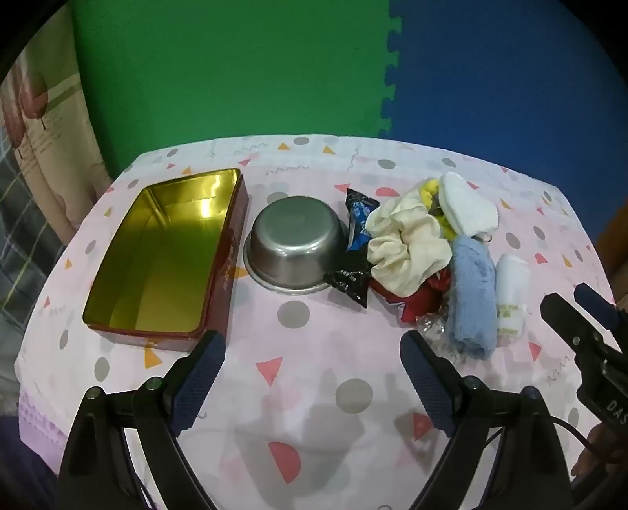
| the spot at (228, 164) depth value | 396 millimetres |
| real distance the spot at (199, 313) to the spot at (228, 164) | 289 millimetres |
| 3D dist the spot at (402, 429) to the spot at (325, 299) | 144 millimetres |
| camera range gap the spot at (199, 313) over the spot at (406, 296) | 39 millimetres |
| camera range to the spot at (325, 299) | 237 millimetres |
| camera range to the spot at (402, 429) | 158 millimetres |
